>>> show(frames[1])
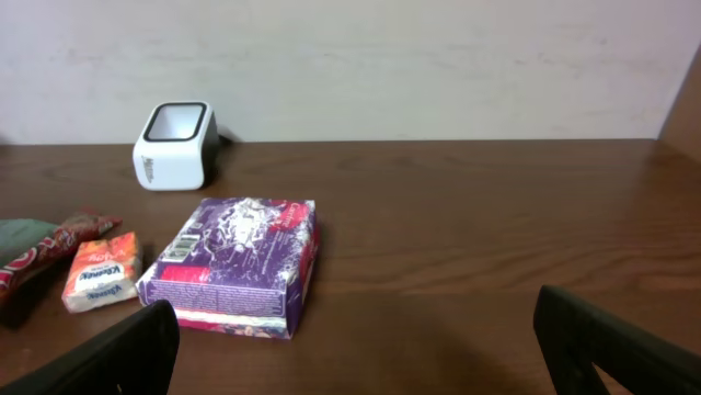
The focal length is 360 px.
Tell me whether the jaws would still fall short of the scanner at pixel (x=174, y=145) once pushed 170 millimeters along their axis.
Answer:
Yep
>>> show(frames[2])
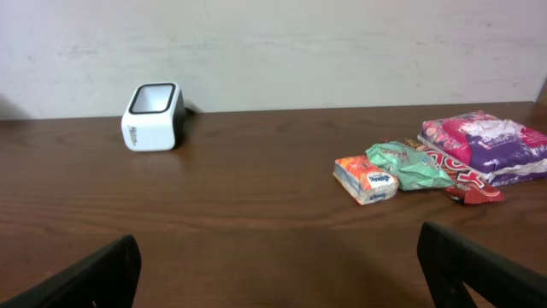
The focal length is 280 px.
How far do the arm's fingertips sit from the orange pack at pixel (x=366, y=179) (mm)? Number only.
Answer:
273
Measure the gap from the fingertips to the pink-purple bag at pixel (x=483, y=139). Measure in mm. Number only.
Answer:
387
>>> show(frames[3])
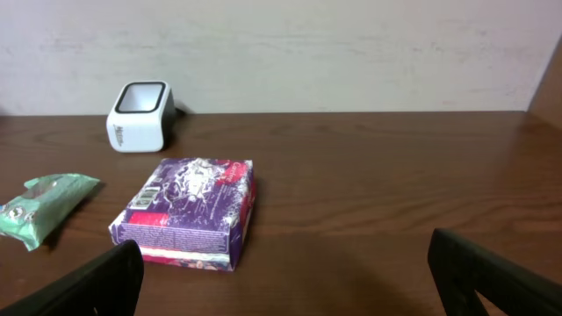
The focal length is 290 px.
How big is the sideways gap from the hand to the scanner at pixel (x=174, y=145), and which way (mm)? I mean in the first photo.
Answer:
220 to the left
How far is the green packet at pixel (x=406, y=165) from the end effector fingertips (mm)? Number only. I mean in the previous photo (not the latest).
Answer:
308
